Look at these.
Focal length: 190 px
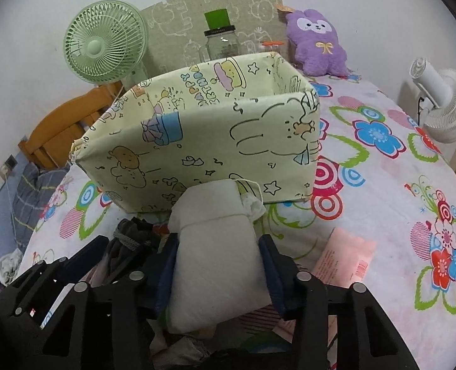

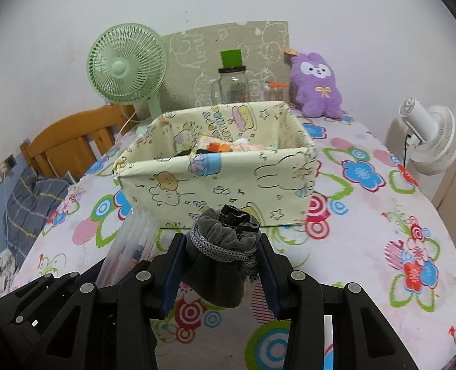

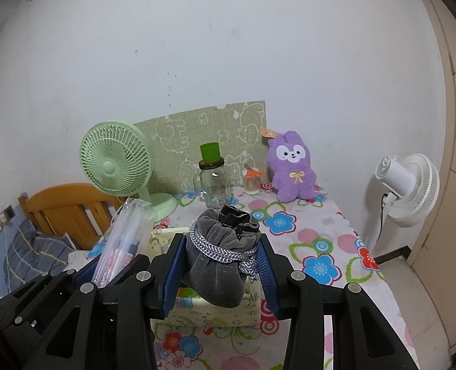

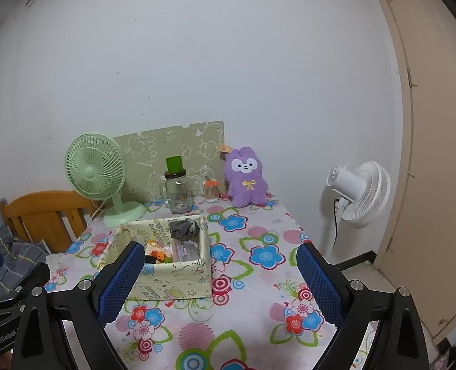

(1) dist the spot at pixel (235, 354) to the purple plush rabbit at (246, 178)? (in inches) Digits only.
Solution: 20.4
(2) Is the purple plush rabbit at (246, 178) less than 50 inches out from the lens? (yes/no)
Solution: yes
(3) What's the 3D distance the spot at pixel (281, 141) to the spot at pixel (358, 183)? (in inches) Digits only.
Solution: 14.1
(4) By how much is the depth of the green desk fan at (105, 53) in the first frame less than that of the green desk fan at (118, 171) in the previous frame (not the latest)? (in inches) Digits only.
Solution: 6.0
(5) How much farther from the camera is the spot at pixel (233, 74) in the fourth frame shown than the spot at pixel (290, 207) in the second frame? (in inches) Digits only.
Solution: 17.8
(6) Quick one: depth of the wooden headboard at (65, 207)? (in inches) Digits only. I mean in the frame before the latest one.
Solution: 28.2
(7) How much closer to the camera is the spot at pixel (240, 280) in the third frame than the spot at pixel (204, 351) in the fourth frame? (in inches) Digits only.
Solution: 4.2
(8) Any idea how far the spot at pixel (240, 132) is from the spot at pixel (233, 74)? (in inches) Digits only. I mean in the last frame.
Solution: 8.9
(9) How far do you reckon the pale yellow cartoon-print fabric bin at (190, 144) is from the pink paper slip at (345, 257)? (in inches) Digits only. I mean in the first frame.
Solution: 5.2
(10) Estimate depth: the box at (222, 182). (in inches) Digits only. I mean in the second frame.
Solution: 6.7
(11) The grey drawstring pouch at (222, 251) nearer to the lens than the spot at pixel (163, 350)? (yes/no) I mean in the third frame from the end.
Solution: yes
